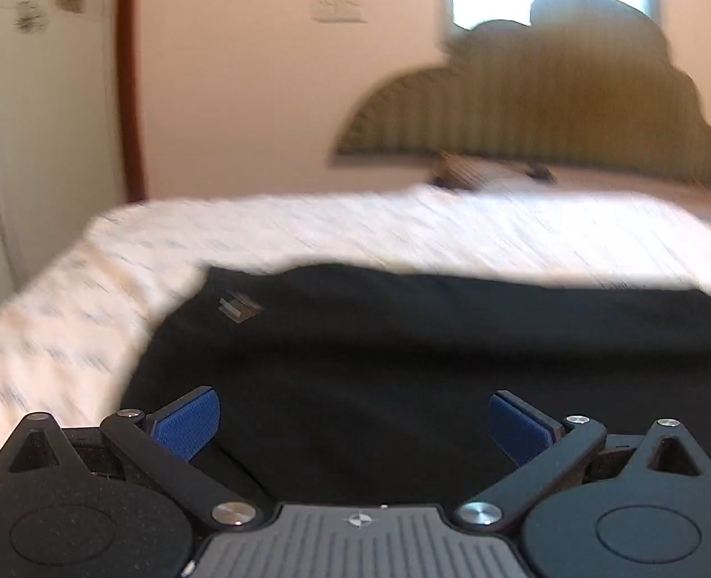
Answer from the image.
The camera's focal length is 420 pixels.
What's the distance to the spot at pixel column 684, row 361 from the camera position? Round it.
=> From the viewpoint of this photo, the spot at pixel column 684, row 361 is 30 cm away.
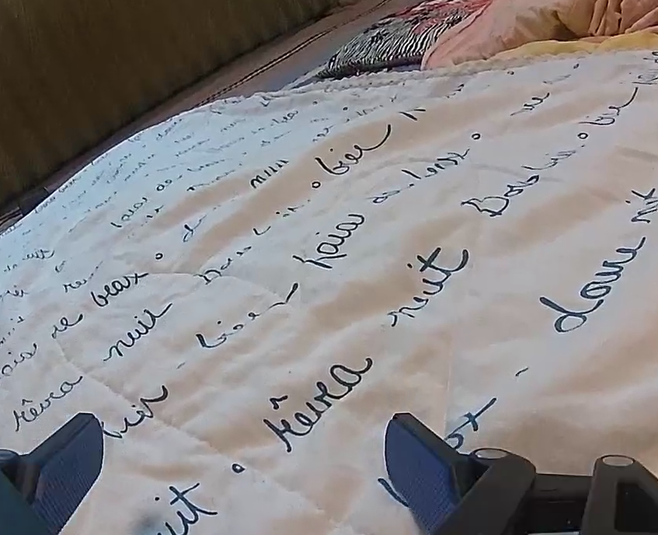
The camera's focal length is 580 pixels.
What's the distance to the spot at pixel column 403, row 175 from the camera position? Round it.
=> From the viewpoint of this photo, the spot at pixel column 403, row 175 is 29 cm away.
